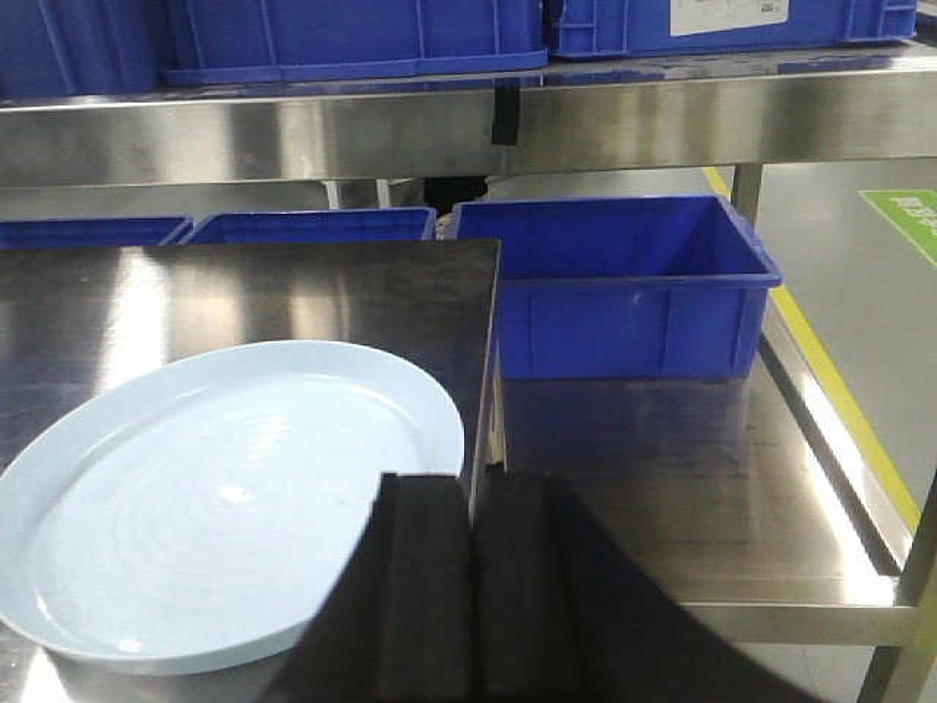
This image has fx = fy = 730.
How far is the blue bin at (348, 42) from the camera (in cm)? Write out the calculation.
Real size ≈ 33.2 cm
Edge pixels: (176, 42), (542, 42)
Size in the image = 542 − 176 = 366 px
Distance = focal length × real size / size in the image = 730 × 33.2 / 366 = 66.2 cm
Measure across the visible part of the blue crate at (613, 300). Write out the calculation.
Real size ≈ 29.5 cm
Edge pixels: (612, 200), (614, 377)
Size in the image = √((614 − 612)² + (377 − 200)²) = 177 px
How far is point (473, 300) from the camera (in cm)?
45.2
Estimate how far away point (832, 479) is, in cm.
89.6
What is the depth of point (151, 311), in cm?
46.3
